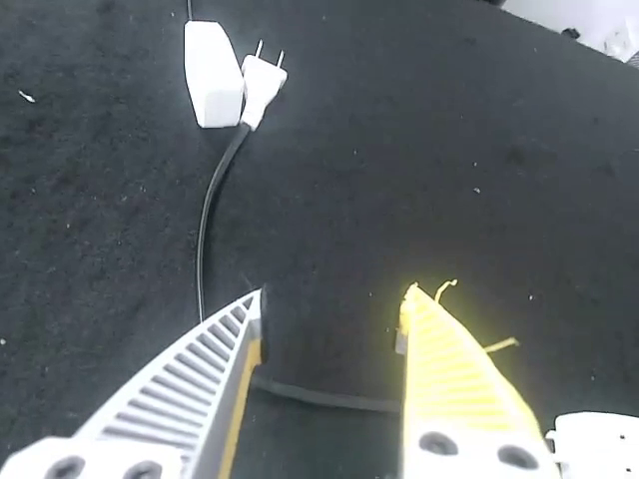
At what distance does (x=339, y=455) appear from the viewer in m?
0.170

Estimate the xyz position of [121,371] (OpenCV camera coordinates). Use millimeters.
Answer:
(-67, 50, 164)

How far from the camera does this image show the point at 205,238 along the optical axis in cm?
20.0

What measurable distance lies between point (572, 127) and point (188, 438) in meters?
0.332

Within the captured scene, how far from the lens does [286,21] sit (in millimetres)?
289

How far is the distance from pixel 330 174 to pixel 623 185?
0.207 metres

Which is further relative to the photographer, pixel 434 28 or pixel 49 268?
pixel 434 28

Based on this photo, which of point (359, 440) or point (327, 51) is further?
point (327, 51)

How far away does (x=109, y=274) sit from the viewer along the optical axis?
0.180m

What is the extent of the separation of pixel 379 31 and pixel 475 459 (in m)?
0.296

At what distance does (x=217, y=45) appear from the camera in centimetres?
21.9

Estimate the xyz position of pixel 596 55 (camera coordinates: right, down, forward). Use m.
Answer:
(0.241, -0.148, 0.379)

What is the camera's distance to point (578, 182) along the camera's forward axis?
29.0cm

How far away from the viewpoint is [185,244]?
0.640 feet

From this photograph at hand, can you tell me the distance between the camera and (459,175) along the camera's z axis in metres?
0.263

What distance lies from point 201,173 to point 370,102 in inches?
4.60

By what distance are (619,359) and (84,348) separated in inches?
9.74

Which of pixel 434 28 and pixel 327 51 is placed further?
pixel 434 28

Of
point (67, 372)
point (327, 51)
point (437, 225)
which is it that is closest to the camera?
point (67, 372)

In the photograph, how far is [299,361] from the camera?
0.602ft

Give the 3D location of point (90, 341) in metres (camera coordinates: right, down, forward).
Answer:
(-0.079, 0.040, 0.166)

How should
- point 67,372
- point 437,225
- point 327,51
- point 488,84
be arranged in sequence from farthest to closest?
point 488,84 → point 327,51 → point 437,225 → point 67,372

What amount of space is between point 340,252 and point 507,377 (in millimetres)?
94
